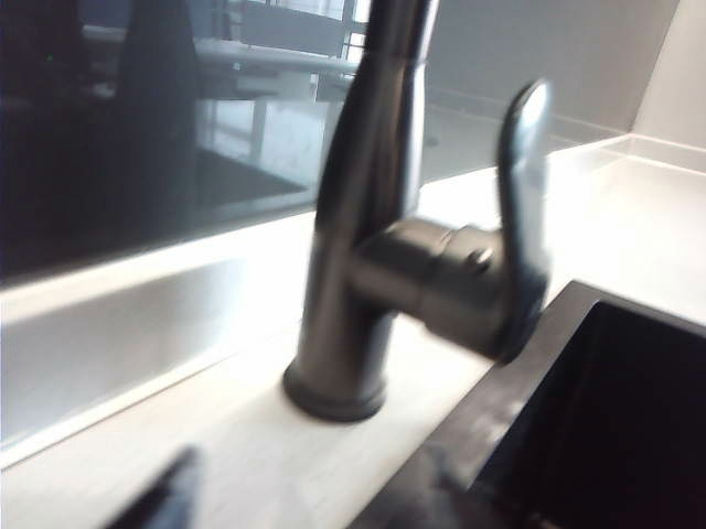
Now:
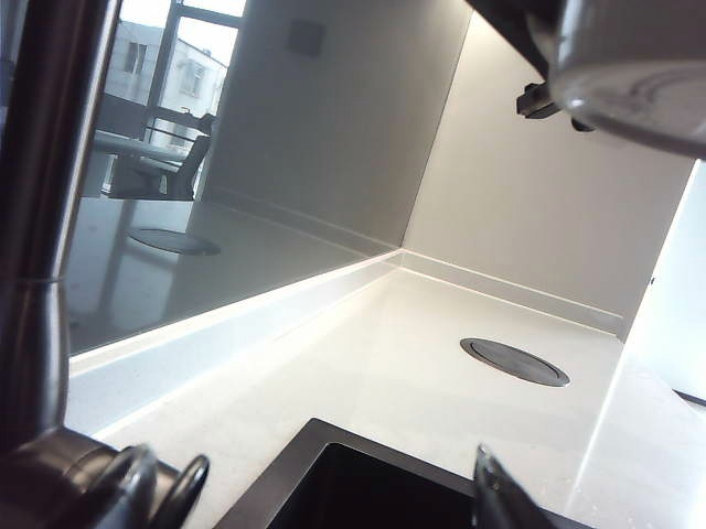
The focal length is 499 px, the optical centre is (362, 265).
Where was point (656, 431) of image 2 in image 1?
out of view
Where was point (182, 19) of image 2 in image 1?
out of view
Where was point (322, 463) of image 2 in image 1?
[591, 320]
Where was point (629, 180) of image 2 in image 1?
out of view
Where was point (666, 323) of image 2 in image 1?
out of view
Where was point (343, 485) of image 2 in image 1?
[611, 345]
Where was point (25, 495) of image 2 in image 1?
[404, 260]
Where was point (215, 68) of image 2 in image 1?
out of view
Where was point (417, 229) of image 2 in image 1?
[652, 111]
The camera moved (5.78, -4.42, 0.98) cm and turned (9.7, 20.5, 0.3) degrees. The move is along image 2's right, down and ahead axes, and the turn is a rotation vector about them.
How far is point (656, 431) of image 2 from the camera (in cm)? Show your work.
Match in image 1: out of view, so can't triangulate
Depth ≈ 63.0 cm
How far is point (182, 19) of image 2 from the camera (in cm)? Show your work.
Match in image 1: out of view, so can't triangulate
Depth ≈ 31.7 cm
